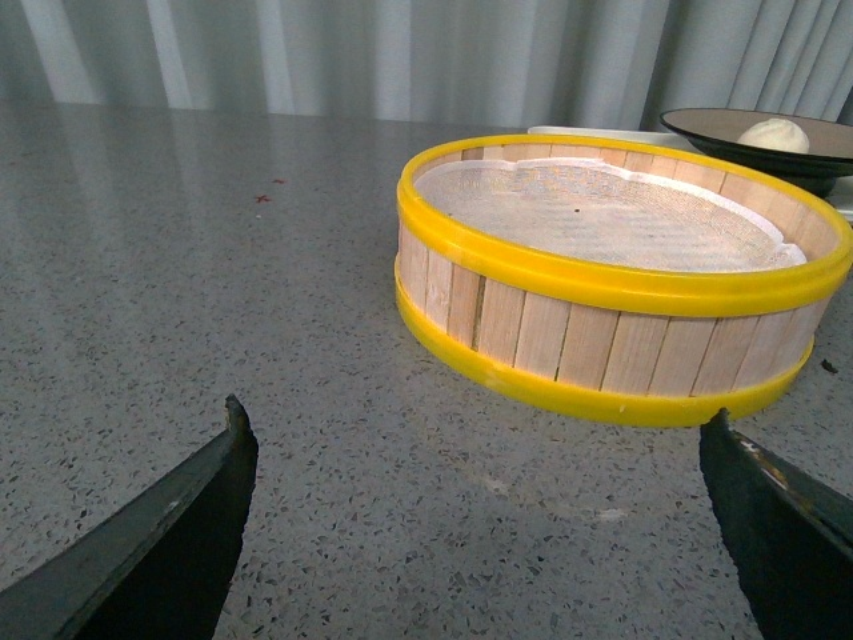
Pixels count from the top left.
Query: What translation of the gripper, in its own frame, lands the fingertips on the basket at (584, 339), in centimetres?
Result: Go 5.2 centimetres to the right, 3.5 centimetres down and 9.5 centimetres forward.
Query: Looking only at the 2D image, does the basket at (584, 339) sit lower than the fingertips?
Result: No.
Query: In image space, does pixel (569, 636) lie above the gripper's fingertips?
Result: No.
